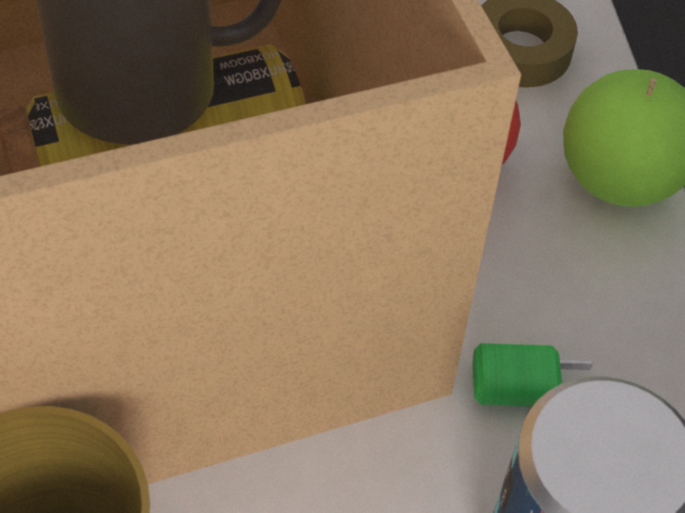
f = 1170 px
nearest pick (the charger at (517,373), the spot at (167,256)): The spot at (167,256).
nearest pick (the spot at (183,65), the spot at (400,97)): The spot at (400,97).
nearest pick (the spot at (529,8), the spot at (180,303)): The spot at (180,303).
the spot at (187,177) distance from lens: 37 centimetres.
